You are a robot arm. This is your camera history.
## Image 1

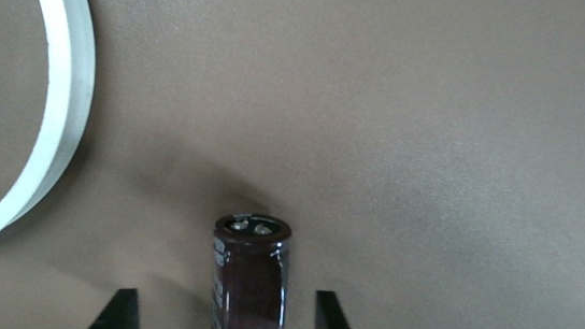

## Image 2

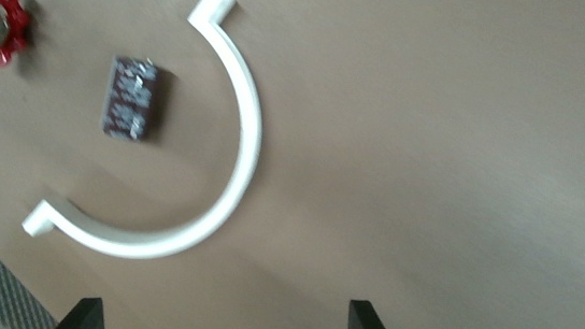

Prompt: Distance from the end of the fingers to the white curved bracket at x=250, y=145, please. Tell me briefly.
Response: 107 mm, roughly.

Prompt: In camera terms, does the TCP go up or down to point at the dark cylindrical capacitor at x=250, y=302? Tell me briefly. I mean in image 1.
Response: Direction: up.

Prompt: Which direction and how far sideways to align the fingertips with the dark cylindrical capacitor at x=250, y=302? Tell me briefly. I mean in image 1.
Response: Around 10 mm to the right.

